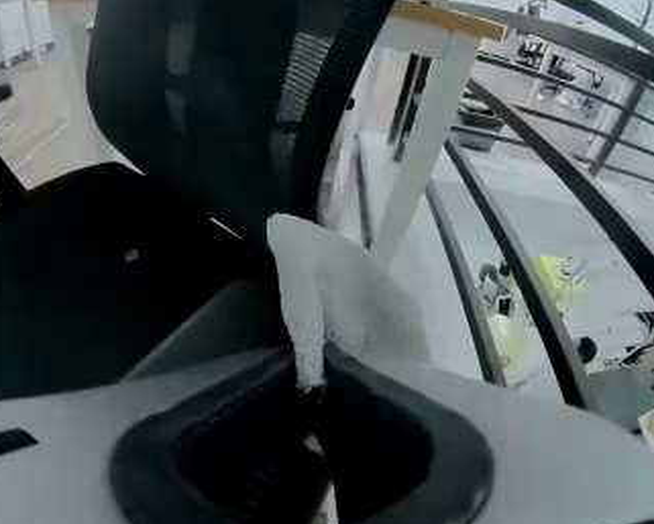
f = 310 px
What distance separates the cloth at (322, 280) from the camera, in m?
0.12 m.
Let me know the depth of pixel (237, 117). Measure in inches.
10 in.
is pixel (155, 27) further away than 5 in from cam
Yes.
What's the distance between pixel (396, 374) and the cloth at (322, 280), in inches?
2 in.
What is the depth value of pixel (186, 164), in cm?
33 cm.
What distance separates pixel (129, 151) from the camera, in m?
0.39 m.
